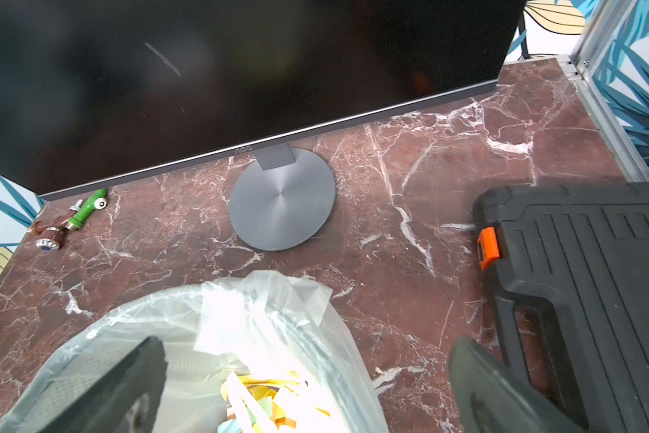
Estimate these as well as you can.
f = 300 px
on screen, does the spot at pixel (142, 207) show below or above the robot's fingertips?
above
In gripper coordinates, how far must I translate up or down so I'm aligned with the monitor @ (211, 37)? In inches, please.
up 3.1 inches
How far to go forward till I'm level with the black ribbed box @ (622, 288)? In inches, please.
6.3 inches
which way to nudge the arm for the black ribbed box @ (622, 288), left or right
right
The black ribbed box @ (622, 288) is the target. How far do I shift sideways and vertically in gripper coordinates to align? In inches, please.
right 12.3 inches; down 5.2 inches
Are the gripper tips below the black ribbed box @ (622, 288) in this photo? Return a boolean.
true
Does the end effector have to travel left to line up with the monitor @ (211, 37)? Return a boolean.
true
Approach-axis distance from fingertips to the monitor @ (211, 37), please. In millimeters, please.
220 millimeters
